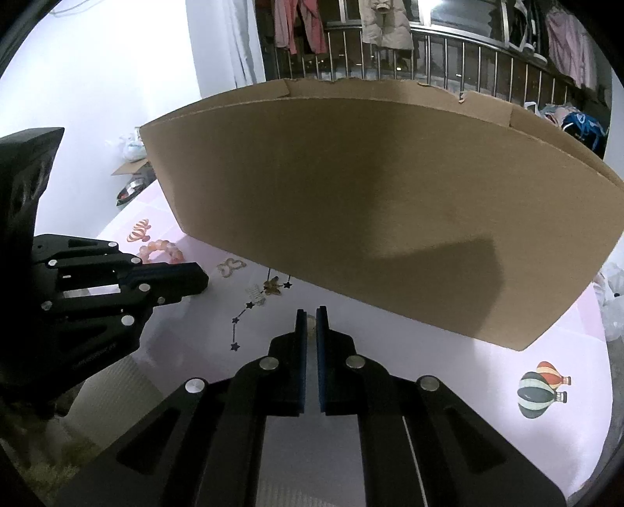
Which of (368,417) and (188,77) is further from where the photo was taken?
(188,77)

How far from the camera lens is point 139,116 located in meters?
1.042

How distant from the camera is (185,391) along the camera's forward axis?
0.062 m

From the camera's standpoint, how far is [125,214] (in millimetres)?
280

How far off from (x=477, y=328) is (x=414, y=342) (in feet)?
0.124

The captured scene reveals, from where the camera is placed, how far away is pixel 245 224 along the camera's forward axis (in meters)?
0.144

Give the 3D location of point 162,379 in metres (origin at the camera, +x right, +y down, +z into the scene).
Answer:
(-0.090, 0.074, 0.114)

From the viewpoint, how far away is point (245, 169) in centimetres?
10.9

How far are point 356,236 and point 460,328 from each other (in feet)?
0.265

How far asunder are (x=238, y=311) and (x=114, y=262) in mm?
90

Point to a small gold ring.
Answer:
(311,322)

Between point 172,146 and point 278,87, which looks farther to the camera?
point 278,87

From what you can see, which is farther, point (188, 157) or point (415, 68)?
point (415, 68)

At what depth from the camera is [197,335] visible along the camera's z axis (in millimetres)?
135

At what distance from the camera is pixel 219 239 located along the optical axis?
180mm

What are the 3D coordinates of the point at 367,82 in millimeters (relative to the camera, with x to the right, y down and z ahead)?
(67, -202, 217)

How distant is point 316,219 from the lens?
0.111 metres

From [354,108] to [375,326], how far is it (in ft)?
0.361

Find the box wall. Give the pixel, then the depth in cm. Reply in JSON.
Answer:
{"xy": [371, 218], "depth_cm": 9.4}
